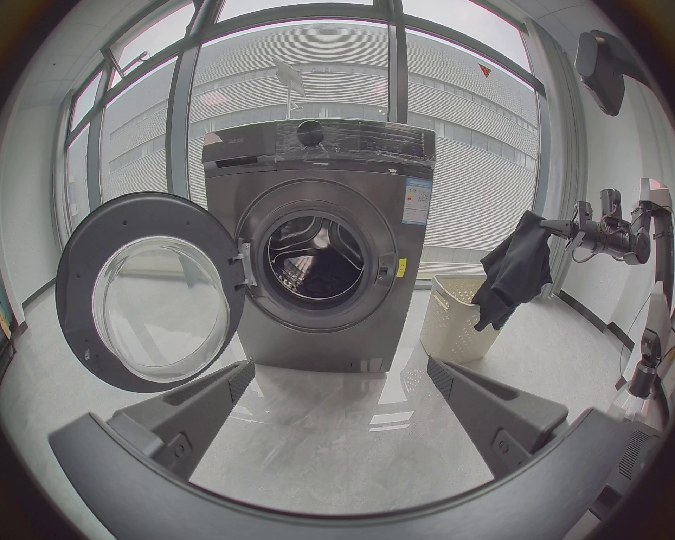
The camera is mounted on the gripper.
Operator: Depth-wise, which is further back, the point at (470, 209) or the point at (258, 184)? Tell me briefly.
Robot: The point at (470, 209), it's more distant.
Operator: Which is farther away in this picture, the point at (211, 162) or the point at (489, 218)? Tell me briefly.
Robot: The point at (489, 218) is farther.
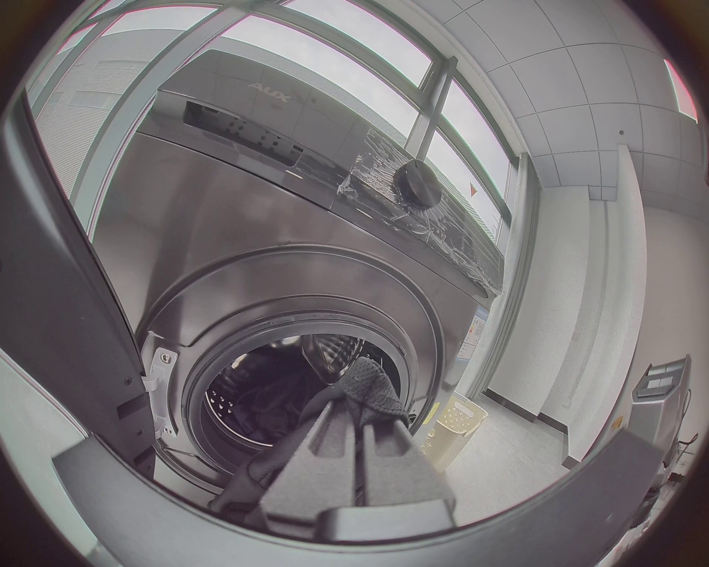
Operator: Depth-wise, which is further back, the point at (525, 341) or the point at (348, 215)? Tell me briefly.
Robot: The point at (525, 341), it's more distant.
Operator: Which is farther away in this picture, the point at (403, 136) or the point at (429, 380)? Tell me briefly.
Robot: The point at (403, 136) is farther.
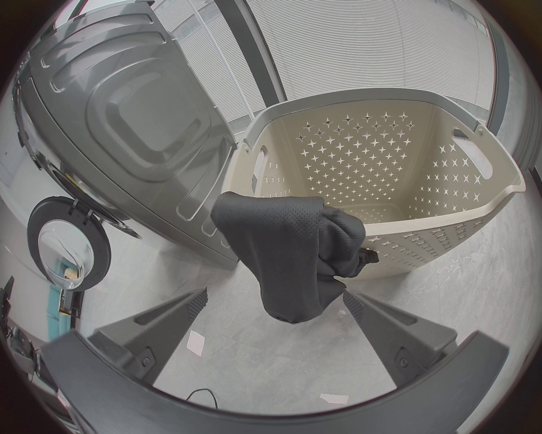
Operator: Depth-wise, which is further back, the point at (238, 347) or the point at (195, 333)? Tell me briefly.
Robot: The point at (195, 333), it's more distant.
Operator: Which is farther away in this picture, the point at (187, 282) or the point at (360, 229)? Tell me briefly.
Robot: The point at (187, 282) is farther.
